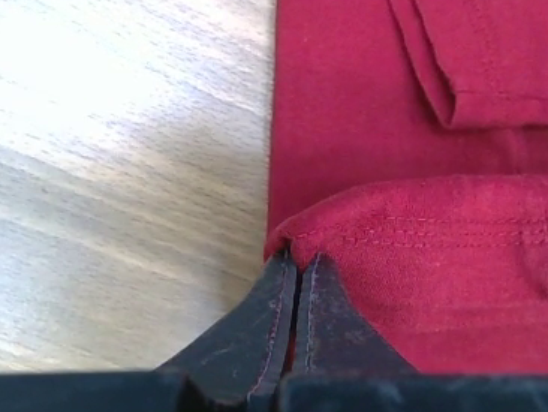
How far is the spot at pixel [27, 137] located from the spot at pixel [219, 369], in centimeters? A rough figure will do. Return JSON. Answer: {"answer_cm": 15}
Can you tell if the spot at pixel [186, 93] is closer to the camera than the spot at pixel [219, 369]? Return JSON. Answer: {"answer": false}
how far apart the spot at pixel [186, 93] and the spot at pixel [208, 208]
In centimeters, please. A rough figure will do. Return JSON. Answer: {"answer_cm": 4}
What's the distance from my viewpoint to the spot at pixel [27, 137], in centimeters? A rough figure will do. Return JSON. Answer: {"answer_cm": 20}
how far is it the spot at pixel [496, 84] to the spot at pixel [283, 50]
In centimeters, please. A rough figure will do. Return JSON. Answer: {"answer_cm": 8}
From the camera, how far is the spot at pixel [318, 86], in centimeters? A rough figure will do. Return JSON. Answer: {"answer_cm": 21}
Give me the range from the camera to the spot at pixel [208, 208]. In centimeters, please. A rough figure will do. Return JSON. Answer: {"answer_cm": 22}
